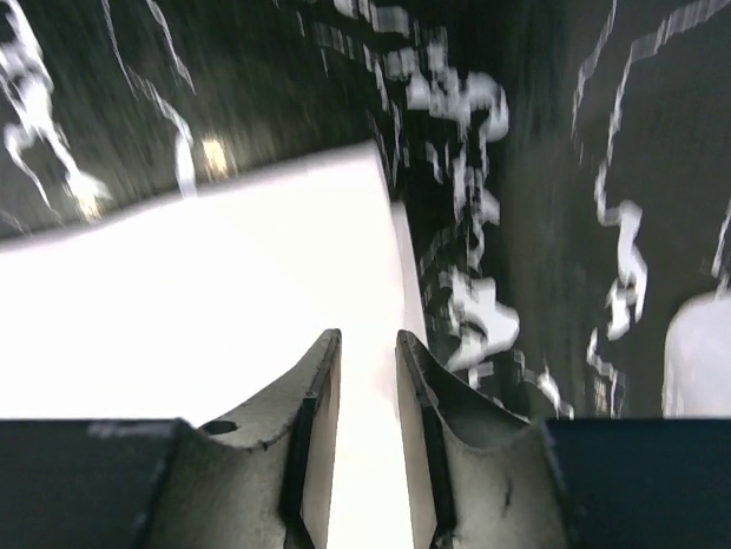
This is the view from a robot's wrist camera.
Estimate how far from the lens pixel (165, 450) is.
Answer: That's 3.5 cm.
Estimate how far from the lens pixel (663, 145) is.
Answer: That's 13.9 cm.
Estimate how far from the lens pixel (386, 26) is.
Answer: That's 12.9 cm.
Estimate how far from the lens pixel (696, 112) is.
Answer: That's 13.4 cm.
Estimate how far from the lens pixel (644, 456) is.
Answer: That's 3.2 cm.
Estimate how far from the lens pixel (164, 200) is.
Answer: That's 15.8 cm.
What distance separates pixel (518, 193) from the camera?
Answer: Its depth is about 15.0 cm.
